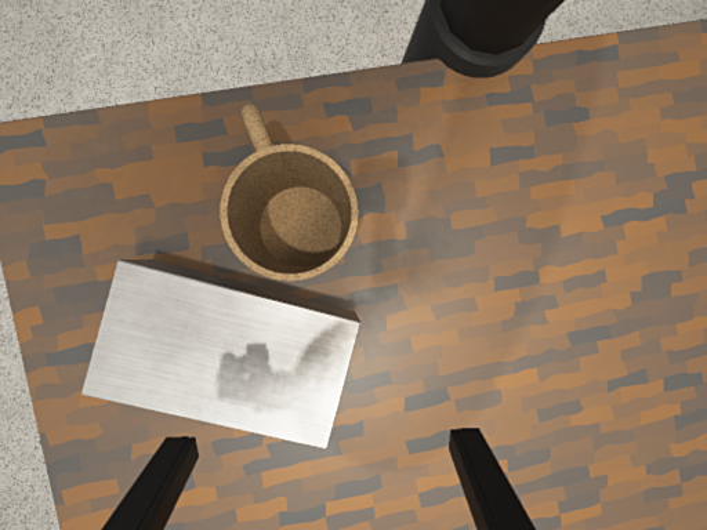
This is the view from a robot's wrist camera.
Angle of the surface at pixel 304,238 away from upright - 90 degrees
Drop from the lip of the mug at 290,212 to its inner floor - 8 centimetres
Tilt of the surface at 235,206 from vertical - 1 degree
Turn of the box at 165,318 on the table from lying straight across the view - 15 degrees
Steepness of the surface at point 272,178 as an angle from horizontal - 89 degrees
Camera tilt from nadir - 5 degrees
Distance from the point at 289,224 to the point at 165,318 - 10 centimetres
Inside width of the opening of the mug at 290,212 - 6 centimetres
